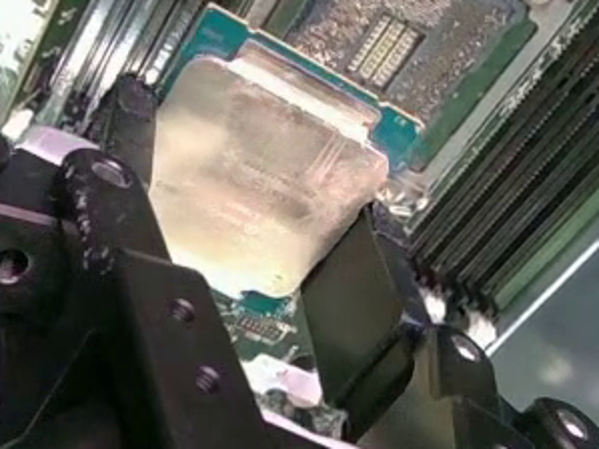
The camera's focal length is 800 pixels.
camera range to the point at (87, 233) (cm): 10
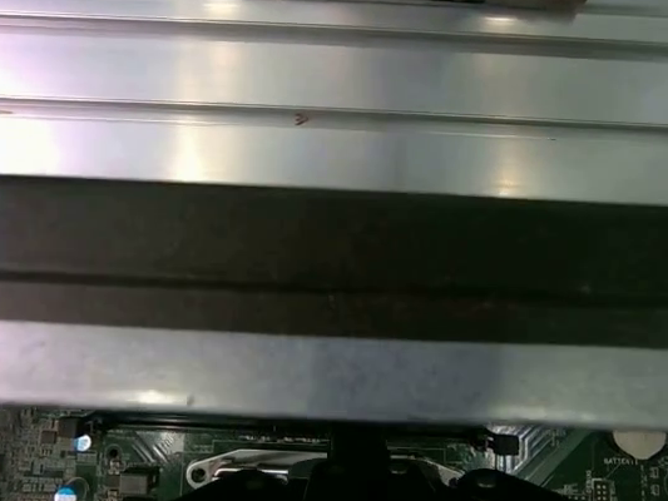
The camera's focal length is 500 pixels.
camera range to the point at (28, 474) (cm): 18
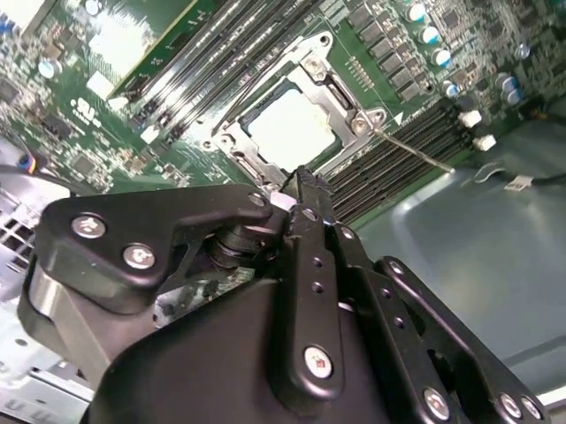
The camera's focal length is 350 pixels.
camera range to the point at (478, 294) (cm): 17
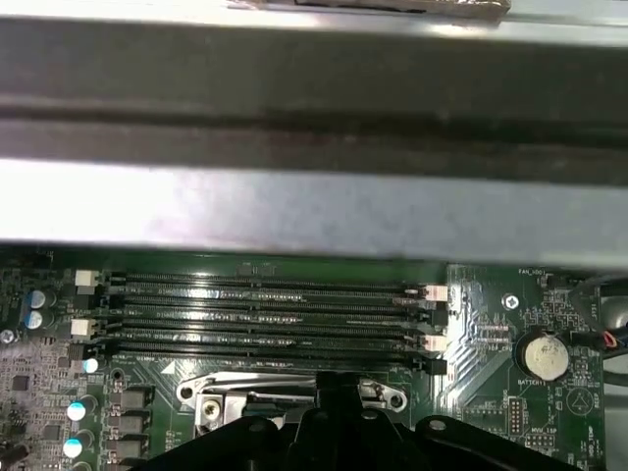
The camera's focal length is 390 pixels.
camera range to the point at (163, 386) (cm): 17
